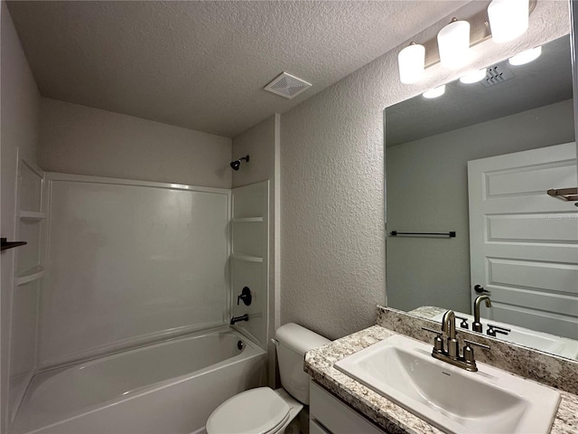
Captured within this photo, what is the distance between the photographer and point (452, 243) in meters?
1.20

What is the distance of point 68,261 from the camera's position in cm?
188

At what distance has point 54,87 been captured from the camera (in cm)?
170

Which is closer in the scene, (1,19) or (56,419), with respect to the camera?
(1,19)

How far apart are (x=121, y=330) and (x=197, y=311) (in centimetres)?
61

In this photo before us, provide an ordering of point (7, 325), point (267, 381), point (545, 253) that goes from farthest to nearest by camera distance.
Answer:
point (267, 381) → point (7, 325) → point (545, 253)

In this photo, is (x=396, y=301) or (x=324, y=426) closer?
(x=324, y=426)

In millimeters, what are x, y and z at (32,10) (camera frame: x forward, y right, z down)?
(1097, -1122, -904)

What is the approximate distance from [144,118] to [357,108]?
185cm

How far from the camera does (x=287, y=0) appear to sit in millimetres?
1052

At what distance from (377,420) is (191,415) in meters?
1.43

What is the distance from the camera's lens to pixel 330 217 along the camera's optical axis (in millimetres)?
1650

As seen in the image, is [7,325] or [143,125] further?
[143,125]

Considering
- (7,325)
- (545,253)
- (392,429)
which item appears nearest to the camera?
(392,429)

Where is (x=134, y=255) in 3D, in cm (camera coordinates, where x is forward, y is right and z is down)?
(215, -133, 33)

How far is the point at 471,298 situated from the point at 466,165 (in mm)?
591

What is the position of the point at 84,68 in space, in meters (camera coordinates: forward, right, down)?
(1.50, -1.23, -0.89)

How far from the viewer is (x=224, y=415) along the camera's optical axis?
1.37 meters

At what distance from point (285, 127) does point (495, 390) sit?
1944 mm

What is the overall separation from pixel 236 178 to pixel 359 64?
1612mm

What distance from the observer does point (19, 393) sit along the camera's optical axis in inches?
56.3

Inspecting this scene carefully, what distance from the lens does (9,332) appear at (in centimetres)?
122

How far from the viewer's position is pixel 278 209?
2.10m
